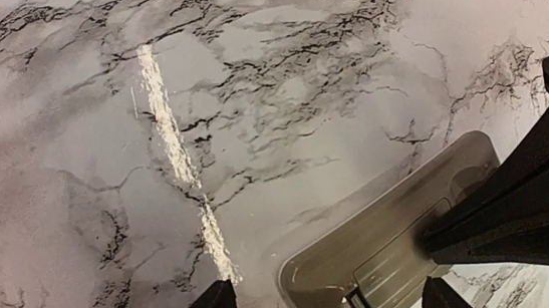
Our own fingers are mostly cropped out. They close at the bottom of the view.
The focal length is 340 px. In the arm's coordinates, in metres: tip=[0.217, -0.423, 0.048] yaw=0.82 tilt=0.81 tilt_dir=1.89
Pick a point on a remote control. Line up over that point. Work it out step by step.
Remote control: pixel (374, 240)
Going straight down, the gripper lands at: (305, 287)
Error right in the picture: about 0.029 m
Error up in the picture: about 0.016 m
Picture right, in the arm's axes = (cos(yaw), sin(yaw)) = (cos(0.82), sin(0.82)) = (0.682, 0.731)
Picture up, in the arm's axes = (-sin(yaw), cos(yaw)) = (-0.731, 0.682)
Move = error right * picture right + error up * picture up = 0.029 * (0.682, 0.731) + 0.016 * (-0.731, 0.682) = (0.008, 0.032) m
Target = tip + move = (0.217, -0.423) + (0.008, 0.032) = (0.225, -0.391) m
Length of the move = sqrt(0.008^2 + 0.032^2) = 0.033 m
Lined up before moving (within 0.02 m)? 0.033 >= 0.02, so no
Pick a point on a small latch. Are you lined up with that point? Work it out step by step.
Small latch: pixel (350, 304)
Going straight down, the gripper lands at: (305, 287)
Error right in the picture: about 0.017 m
Error up in the picture: about -0.008 m
Picture right, in the arm's axes = (cos(yaw), sin(yaw)) = (cos(0.82), sin(0.82)) = (0.682, 0.731)
Picture up, in the arm's axes = (-sin(yaw), cos(yaw)) = (-0.731, 0.682)
Move = error right * picture right + error up * picture up = 0.017 * (0.682, 0.731) + (-0.008) * (-0.731, 0.682) = (0.017, 0.007) m
Target = tip + move = (0.217, -0.423) + (0.017, 0.007) = (0.234, -0.416) m
Length of the move = sqrt(0.017^2 + 0.007^2) = 0.018 m
Lined up (within 0.02 m)? 0.018 < 0.02, so yes
